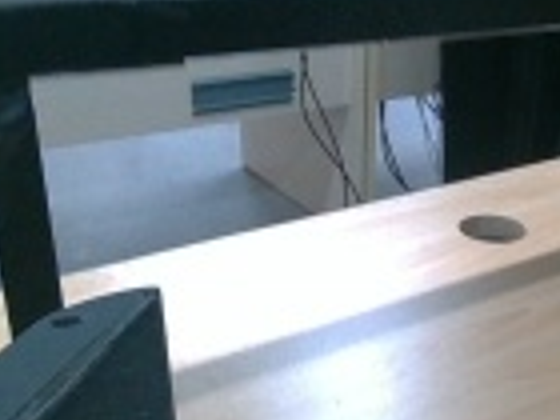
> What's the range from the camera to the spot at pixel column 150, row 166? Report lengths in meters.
2.668 m
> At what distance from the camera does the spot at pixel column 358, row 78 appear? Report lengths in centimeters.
202.6 cm
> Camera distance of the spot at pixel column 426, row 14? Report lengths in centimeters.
23.8 cm
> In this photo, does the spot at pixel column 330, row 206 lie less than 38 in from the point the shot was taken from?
no
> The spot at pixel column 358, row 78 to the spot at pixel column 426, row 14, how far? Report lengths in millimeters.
1812 mm
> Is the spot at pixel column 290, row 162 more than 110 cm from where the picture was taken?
yes
